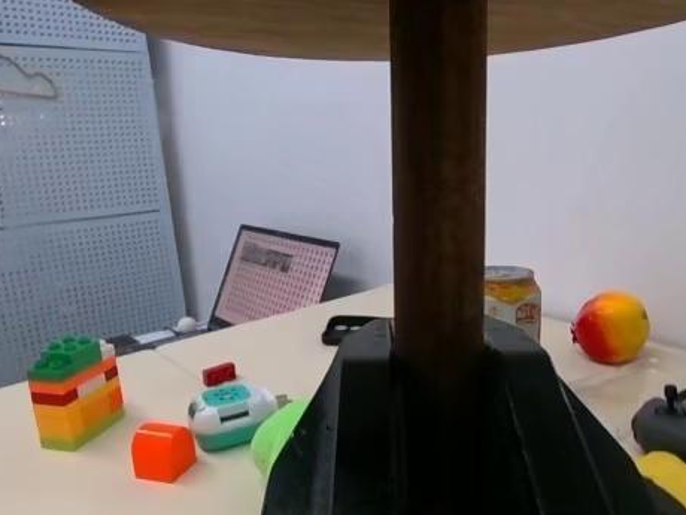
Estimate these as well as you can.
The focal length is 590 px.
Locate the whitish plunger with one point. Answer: Not in view.
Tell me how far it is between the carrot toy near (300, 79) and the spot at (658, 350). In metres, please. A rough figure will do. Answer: No carrot toy in this image.
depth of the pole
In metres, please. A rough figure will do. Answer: 0.08
